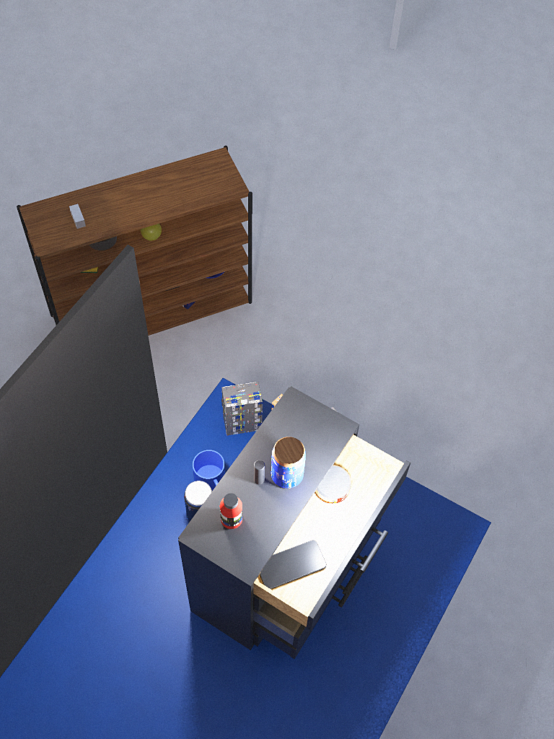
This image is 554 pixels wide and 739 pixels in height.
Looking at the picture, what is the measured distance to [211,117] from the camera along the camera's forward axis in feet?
14.91

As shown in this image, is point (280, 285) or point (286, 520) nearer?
point (286, 520)

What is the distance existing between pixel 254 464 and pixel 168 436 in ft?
5.40

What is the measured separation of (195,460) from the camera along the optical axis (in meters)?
2.60

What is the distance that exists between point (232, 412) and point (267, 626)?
2.076 feet

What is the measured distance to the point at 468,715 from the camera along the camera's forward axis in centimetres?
314.5

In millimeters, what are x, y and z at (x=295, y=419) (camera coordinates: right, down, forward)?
(42, 115, 2195)

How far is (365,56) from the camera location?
15.721 ft

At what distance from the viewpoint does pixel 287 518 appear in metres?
2.07

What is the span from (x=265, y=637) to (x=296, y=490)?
435 millimetres

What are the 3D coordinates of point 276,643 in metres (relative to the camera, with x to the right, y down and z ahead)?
(-0.001, 0.656, 2.285)

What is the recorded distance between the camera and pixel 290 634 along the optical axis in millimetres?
2160

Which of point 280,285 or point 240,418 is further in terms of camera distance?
point 280,285

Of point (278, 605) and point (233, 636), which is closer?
point (278, 605)

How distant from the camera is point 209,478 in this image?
8.385ft

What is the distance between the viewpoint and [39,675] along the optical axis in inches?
93.20

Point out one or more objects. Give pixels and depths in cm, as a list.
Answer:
- box [242, 408]: 260.6 cm
- cylinder [259, 472]: 205.3 cm

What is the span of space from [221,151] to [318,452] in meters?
1.71
